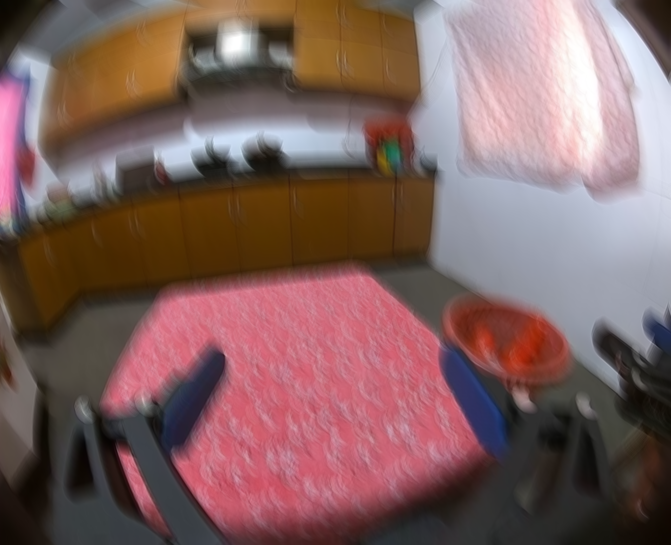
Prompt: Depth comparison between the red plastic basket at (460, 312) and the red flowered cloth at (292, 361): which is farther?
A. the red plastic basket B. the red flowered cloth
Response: A

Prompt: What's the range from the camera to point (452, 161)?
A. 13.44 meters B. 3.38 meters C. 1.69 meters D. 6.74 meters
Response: C

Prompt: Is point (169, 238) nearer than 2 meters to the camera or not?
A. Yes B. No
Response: A

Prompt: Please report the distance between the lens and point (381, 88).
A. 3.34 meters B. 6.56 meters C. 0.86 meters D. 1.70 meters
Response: D

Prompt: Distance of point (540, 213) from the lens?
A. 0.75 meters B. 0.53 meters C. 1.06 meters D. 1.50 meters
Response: C

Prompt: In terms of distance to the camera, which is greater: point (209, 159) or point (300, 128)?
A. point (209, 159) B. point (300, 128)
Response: B

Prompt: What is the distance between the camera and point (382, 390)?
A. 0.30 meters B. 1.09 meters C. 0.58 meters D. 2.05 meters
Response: A

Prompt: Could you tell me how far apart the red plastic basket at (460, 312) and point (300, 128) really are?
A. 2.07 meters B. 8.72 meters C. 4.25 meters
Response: A

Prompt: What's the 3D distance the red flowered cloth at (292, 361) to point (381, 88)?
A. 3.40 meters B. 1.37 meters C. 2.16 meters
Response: C

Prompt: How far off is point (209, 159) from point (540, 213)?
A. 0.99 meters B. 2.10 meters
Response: B

